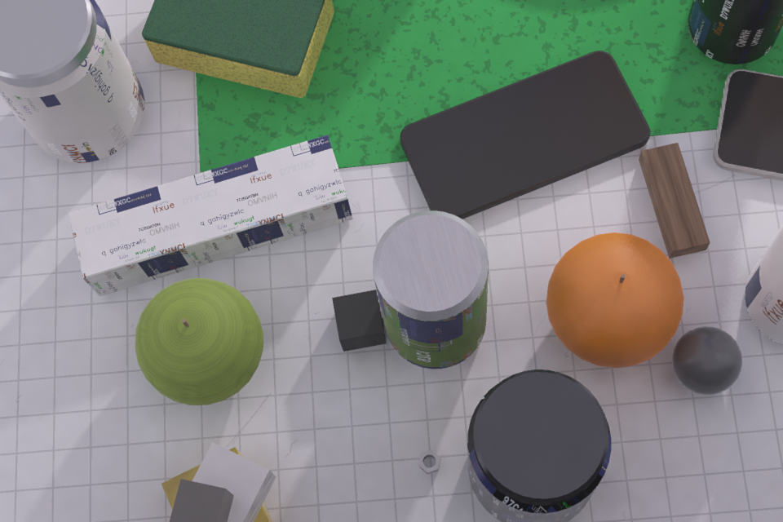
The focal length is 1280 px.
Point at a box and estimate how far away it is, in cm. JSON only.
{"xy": [210, 216], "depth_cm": 83.0}
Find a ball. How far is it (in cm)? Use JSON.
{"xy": [707, 360], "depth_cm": 78.0}
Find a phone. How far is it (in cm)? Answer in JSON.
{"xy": [524, 135], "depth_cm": 87.0}
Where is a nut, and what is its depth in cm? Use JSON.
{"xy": [426, 455], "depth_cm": 80.8}
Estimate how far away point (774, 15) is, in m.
0.822
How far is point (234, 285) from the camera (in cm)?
85.8
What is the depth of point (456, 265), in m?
0.725
